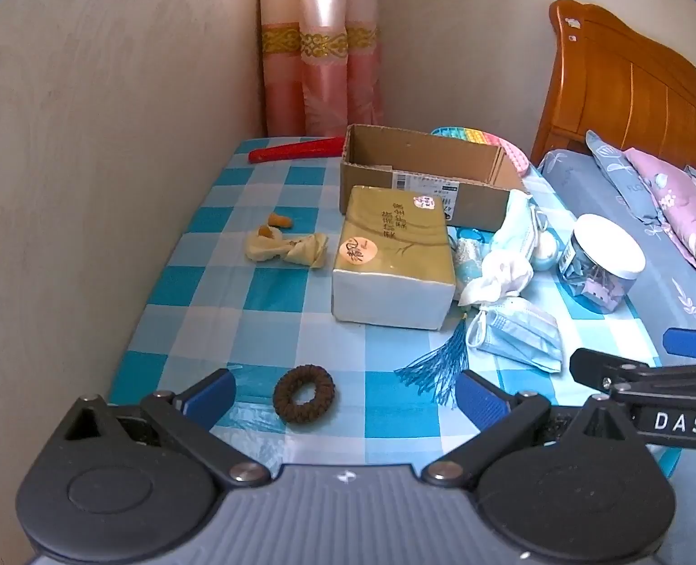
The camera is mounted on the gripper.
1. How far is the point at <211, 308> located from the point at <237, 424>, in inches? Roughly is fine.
5 inches.
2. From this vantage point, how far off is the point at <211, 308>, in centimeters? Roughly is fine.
29 centimeters.
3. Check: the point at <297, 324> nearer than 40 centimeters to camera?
Yes.
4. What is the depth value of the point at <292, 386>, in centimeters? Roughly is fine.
23 centimeters.
